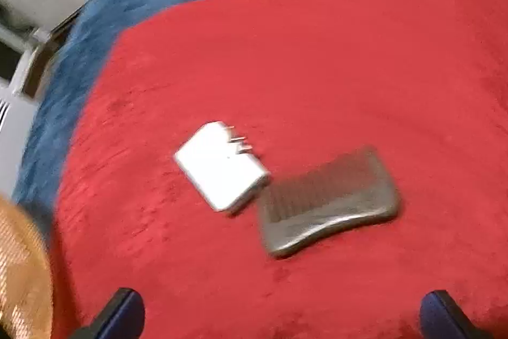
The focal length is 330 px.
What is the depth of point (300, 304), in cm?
20.1
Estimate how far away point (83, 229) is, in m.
0.27
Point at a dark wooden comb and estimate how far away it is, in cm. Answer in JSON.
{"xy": [329, 201], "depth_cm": 20.8}
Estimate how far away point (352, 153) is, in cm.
21.4
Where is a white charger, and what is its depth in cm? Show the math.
Position in the image: (221, 172)
Edge pixels: (197, 191), (245, 144)
Size in the image = √((245 - 197)² + (191 - 144)²) = 67 px
True size ≈ 4.8 cm
Depth = focal length · true size / size in the image = 330 · 4.8 / 67 = 23.6 cm
